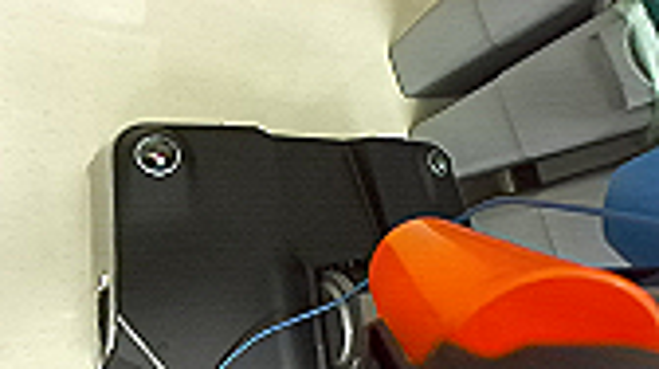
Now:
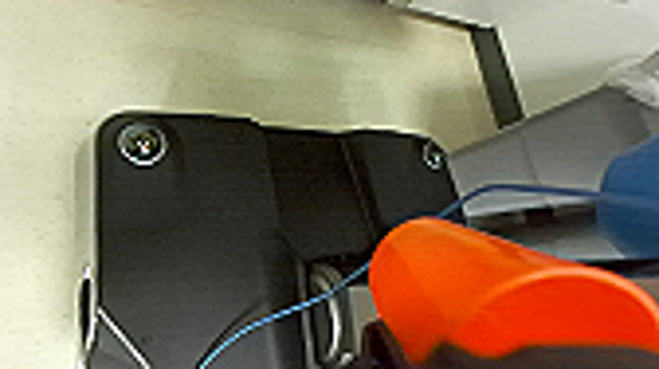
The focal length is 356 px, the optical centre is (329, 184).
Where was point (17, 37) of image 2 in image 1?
[34, 53]
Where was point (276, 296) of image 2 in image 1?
[288, 303]
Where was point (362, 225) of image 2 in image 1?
[370, 233]
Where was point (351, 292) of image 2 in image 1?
[362, 300]
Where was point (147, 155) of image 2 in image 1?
[161, 166]
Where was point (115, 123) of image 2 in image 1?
[131, 135]
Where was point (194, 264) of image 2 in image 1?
[207, 273]
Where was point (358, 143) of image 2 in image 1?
[365, 150]
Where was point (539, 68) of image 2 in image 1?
hidden
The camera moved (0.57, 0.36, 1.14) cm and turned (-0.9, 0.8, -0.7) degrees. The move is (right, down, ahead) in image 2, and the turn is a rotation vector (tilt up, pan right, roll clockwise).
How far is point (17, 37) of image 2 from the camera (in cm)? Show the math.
Same point in image 1: (34, 53)
Lens distortion: small
Corrected for the turn = (34, 53) rotated by (0.9, -0.8, 0.7) degrees = (25, 41)
Parallax in x = 25 - 17 = 8 px, too small to triangulate
Depth ~ 67.4 cm
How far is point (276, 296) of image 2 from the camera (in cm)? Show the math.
Same point in image 1: (288, 303)
Lens distortion: small
Corrected for the turn = (288, 303) rotated by (0.9, -0.8, 0.7) degrees = (282, 296)
Parallax in x = 282 - 276 = 6 px, too small to triangulate
Depth ~ 45.8 cm
